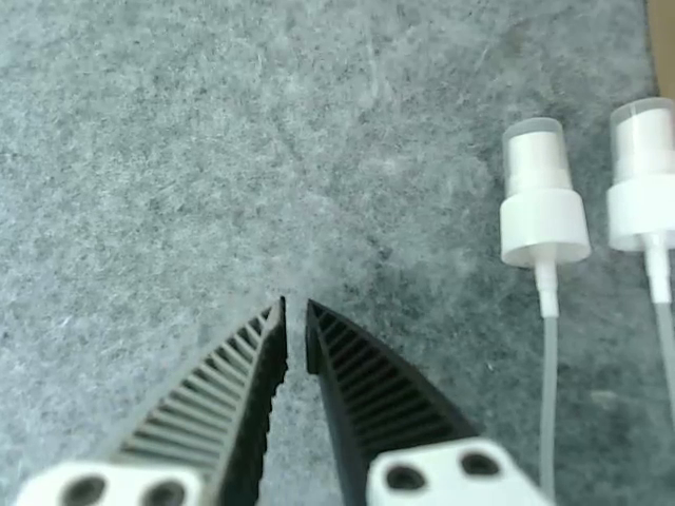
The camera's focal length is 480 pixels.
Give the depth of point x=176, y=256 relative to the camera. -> roughly 14.8 centimeters
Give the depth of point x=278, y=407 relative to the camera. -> roughly 13.8 centimeters
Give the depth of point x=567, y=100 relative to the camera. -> roughly 14.1 centimeters
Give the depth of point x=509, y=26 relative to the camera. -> roughly 14.7 centimeters
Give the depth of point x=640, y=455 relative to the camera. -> roughly 12.4 centimeters
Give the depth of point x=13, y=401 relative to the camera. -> roughly 14.8 centimeters
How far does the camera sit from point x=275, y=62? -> roughly 15.4 centimeters
